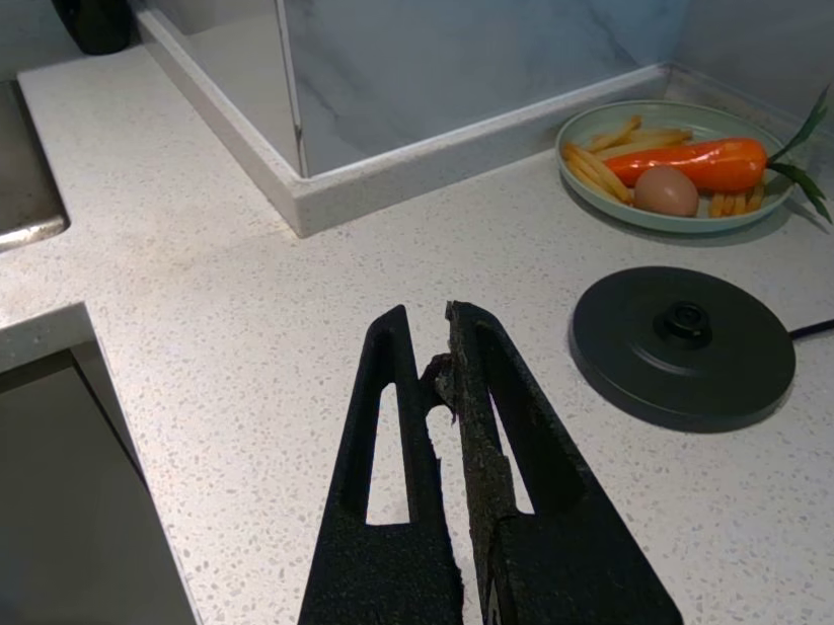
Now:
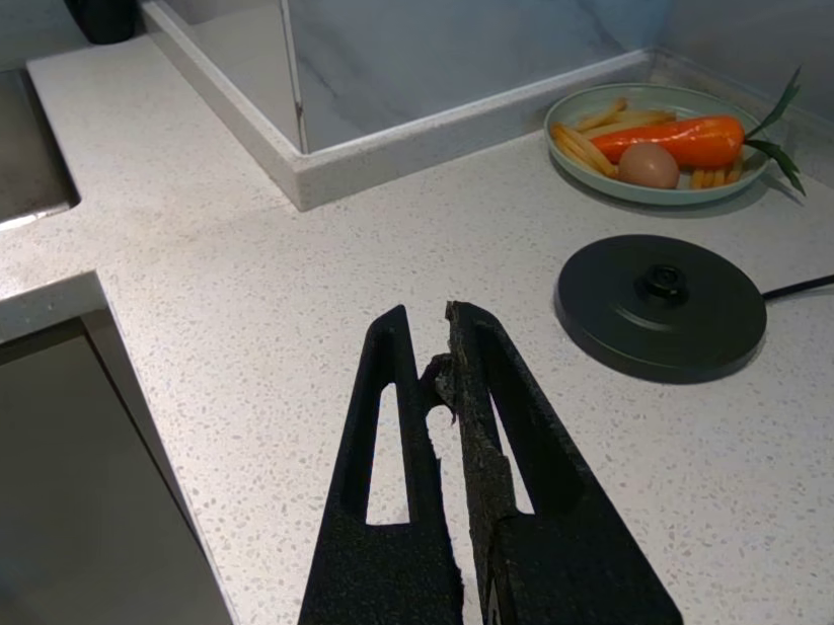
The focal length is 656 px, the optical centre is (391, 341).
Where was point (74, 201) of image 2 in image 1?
[65, 223]
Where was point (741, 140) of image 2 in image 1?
[763, 164]
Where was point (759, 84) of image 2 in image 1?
[780, 103]
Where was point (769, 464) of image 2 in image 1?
[803, 525]
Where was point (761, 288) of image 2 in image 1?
[788, 325]
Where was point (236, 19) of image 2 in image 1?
[233, 36]
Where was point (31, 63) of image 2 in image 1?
[22, 74]
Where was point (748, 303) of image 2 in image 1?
[774, 342]
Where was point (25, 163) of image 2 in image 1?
[17, 178]
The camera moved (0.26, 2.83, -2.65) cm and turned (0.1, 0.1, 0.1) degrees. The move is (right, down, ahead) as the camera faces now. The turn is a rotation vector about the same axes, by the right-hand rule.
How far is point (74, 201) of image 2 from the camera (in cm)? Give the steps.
Match in image 1: (65, 223)
Lens distortion: small
Corrected for the turn = (65, 223) rotated by (-0.1, -0.1, -0.1) degrees = (63, 225)
Disparity in y = 225 - 201 = 24 px
Pixels from centre = 225 - 341 = -116 px
Depth = (focal length · move down - pixels from centre · move ahead) / disparity = (656 · 2.83 - (-116) · (-2.65)) / 24 = (1856.48 - 307.4) / 24 = 1549.08 / 24 = 64.5 cm
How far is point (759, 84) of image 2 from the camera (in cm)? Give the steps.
Match in image 1: (780, 103)
Lens distortion: small
Corrected for the turn = (780, 103) rotated by (-0.1, -0.1, -0.1) degrees = (778, 104)
Disparity in y = 104 - 84 = 20 px
Pixels from centre = 104 - 341 = -237 px
Depth = (focal length · move down - pixels from centre · move ahead) / disparity = (656 · 2.83 - (-237) · (-2.65)) / 20 = (1856.48 - 628.05) / 20 = 1228.43 / 20 = 61.4 cm
